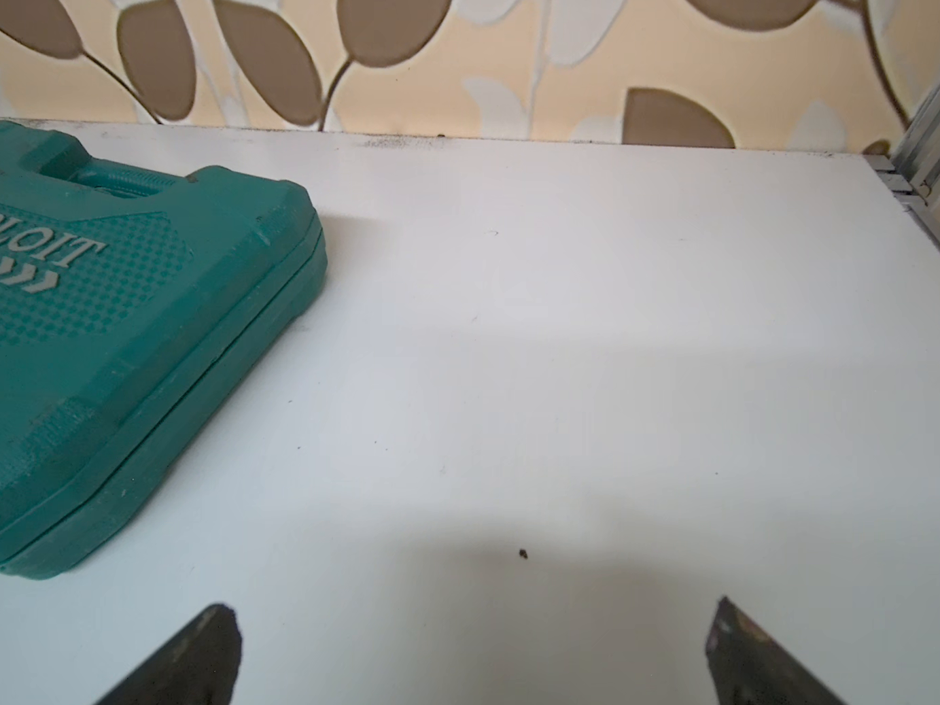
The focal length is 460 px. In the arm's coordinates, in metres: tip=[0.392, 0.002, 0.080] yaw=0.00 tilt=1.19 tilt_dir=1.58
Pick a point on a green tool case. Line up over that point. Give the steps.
Green tool case: at (50, 298)
Where the gripper would land: (477, 698)
Gap right in the image ~ -0.177 m
Gap up in the image ~ 0.119 m
Image right, in the arm's axes = (cos(yaw), sin(yaw)) = (cos(0.00), sin(0.00)) = (1.000, 0.000)
Image up, in the arm's axes = (-sin(yaw), cos(yaw)) = (0.000, 1.000)
Move = gap right * image right + gap up * image up = -0.177 * (1.000, 0.000) + 0.119 * (0.000, 1.000) = (-0.177, 0.119) m
Target = tip + move = (0.392, 0.002) + (-0.177, 0.119) = (0.215, 0.121) m
Length of the move = sqrt((-0.177)**2 + 0.119**2) = 0.213 m
Lined up before the move (within 0.02 m)? 0.213 >= 0.02, so no
